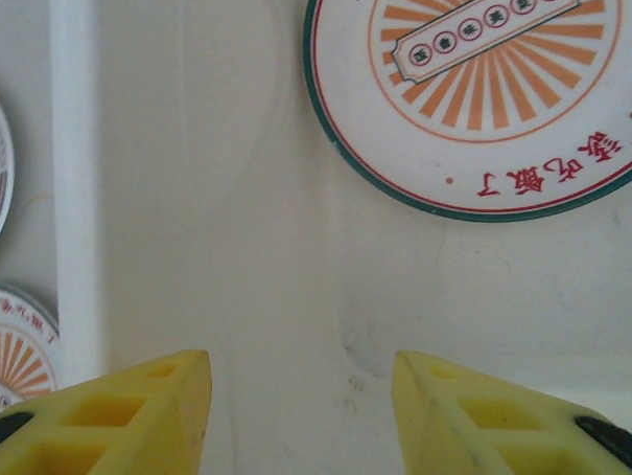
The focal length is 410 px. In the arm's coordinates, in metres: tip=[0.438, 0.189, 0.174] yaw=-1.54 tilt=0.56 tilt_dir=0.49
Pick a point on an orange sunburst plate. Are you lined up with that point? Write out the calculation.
Orange sunburst plate: at (475, 77)
Where the gripper would land: (369, 289)
Gap right in the image ≈ 0.057 m
Gap up in the image ≈ 0.114 m
Image right, in the arm's axes = (cos(yaw), sin(yaw)) = (cos(-1.54), sin(-1.54)) = (0.031, -1.000)
Image up, in the arm's axes = (-sin(yaw), cos(yaw)) = (1.000, 0.031)
Move = gap right * image right + gap up * image up = 0.057 * (0.031, -1.000) + 0.114 * (1.000, 0.031) = (0.116, -0.053) m
New position = tip + move = (0.438, 0.189) + (0.116, -0.053) = (0.554, 0.136) m
Length of the move = sqrt(0.116^2 + (-0.053)^2) = 0.128 m
Lined up (within 0.02 m)? 0.128 >= 0.02, so no
